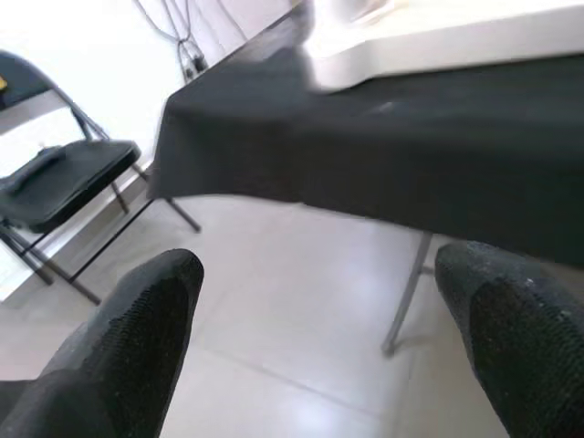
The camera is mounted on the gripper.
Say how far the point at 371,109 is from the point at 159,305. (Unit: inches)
9.6 inches
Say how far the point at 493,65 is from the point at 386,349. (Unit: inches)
28.3 inches
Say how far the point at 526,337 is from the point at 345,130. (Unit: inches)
9.0 inches
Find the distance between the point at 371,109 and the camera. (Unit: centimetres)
28.0 centimetres
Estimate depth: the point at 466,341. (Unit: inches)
3.3 inches
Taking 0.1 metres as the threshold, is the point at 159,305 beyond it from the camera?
no
